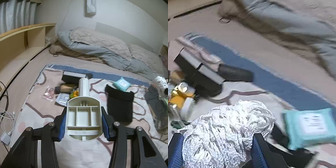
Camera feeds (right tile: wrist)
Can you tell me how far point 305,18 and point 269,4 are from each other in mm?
168

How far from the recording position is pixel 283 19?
2.160 ft

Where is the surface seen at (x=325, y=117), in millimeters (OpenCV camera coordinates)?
(190, 81, 419)

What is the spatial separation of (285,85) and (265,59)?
0.143 metres

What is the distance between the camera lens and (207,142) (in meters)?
0.100

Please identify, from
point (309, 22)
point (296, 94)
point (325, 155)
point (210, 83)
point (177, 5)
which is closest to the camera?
point (325, 155)

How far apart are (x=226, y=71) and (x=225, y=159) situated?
40.5 centimetres

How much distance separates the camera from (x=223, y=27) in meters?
0.758

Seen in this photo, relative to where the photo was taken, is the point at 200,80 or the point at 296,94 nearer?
the point at 200,80

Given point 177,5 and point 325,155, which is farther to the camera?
point 177,5

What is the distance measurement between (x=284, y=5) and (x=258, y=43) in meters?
0.191

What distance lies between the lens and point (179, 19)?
75.7 cm

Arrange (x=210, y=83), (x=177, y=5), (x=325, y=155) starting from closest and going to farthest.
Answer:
(x=325, y=155) < (x=210, y=83) < (x=177, y=5)

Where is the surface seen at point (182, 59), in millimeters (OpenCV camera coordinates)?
(-177, -64, 431)

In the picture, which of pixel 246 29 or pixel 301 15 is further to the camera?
pixel 246 29

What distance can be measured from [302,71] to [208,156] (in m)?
0.565

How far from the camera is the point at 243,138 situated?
0.357ft

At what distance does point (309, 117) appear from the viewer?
0.412 m

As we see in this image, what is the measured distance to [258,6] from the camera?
0.695 meters

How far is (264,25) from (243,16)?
0.378ft

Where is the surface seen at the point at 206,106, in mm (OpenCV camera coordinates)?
(-117, 59, 442)

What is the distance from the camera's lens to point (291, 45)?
704 millimetres

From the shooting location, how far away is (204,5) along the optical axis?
0.906 metres
